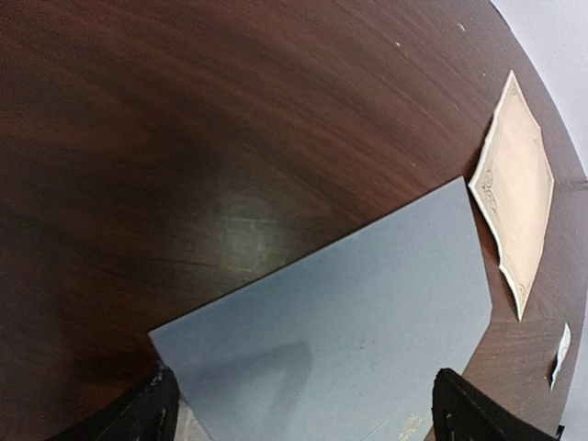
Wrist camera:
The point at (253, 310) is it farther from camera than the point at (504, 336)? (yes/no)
no

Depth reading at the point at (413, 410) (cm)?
17.4 centimetres

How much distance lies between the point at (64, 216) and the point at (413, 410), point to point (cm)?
22.0 centimetres

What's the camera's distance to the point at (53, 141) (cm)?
8.6 centimetres

